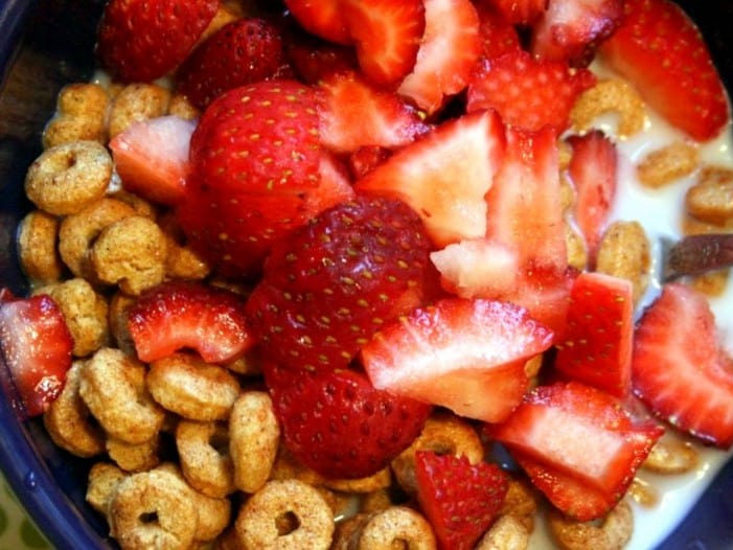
**Roughly how long would you say the ring-shaped cereal piece seen at x=253, y=439 is? Report lengths in millimetres. Tell me briefly.**
around 14 millimeters

**Depth to the wet cereal piece seen at x=69, y=177, please. Report lengths in millimetres. Tell me briefly.**
About 232 millimeters from the camera.

**how long the chopped fruit piece seen at x=459, y=357 in real life
Report lengths in millimetres. Answer in a sentence.**
It's about 27 millimeters long.

**how far is the wet cereal piece seen at x=69, y=177 from the chopped fruit piece seen at x=459, y=357 in real life
Report lengths in millimetres. Tell me briefly.**
61 millimeters or so.

**The chopped fruit piece seen at x=459, y=357 — depth? Report lengths in millimetres. Answer in a sentence.**
It's 231 millimeters away.

**Width of the chopped fruit piece seen at x=459, y=357 please. Report lengths in millimetres. Tell me briefly.**
Looks like 17 millimeters.

**Quick check: width of the wet cereal piece seen at x=69, y=177? Report lengths in millimetres. Tell me briefly.**
The wet cereal piece seen at x=69, y=177: about 13 millimeters.

